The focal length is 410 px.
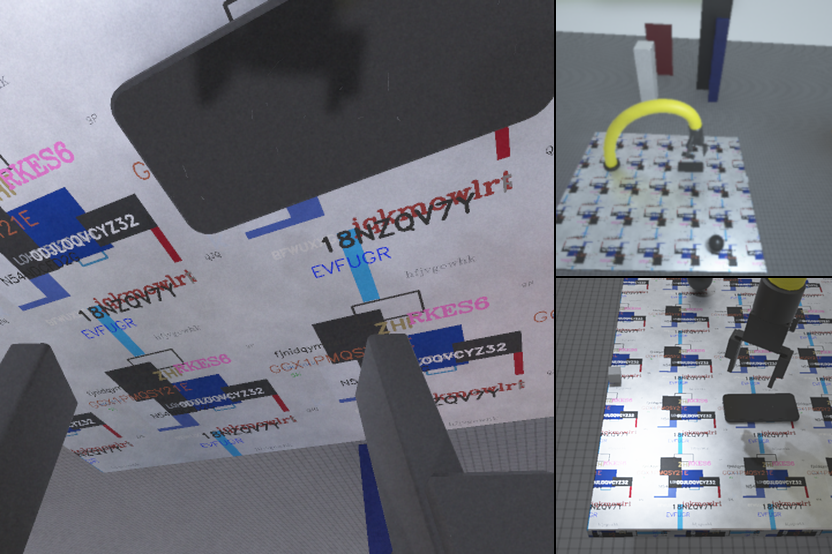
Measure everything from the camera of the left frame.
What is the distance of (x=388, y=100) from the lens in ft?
0.487

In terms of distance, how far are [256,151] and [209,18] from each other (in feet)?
0.155

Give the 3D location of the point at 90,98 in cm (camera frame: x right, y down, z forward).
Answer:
(-7.3, -7.0, 15.9)

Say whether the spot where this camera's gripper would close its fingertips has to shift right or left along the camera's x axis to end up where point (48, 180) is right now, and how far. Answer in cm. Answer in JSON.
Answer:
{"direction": "left", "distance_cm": 9.0}

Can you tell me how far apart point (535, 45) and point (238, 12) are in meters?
0.096

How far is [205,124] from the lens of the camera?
0.156 m

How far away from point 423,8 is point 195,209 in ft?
0.361

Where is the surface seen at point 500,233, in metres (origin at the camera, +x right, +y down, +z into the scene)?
(0.101, -0.020, 0.194)

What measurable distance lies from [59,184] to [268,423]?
0.743ft

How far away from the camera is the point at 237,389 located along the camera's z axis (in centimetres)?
29.1

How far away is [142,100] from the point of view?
0.151 m

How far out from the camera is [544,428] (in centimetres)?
179.0

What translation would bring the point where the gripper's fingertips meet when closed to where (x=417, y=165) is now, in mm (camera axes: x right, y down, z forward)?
(72, -68, 77)

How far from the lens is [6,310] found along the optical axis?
0.247 m

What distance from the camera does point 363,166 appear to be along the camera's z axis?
16.6 centimetres

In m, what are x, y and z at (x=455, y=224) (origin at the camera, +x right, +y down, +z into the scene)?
(0.080, -0.024, 0.192)

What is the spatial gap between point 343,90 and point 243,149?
1.68 inches

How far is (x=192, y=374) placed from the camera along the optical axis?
0.281 m

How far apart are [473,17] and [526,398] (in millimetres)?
240

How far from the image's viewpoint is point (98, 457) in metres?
0.380
